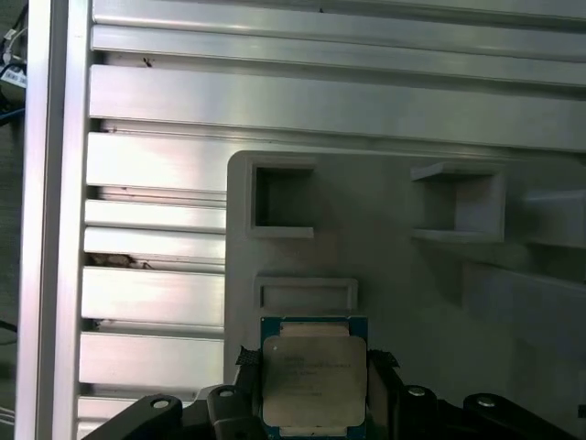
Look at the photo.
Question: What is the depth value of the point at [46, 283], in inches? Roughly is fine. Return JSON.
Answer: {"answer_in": 8}

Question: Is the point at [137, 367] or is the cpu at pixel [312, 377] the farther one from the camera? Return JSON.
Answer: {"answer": "point at [137, 367]"}

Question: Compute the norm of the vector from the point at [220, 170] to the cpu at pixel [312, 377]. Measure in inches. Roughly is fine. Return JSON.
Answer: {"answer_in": 5}

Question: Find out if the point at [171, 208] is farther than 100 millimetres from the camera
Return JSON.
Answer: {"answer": true}

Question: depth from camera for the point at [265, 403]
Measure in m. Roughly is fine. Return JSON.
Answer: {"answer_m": 0.15}

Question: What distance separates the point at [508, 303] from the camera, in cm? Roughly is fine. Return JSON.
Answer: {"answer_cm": 17}

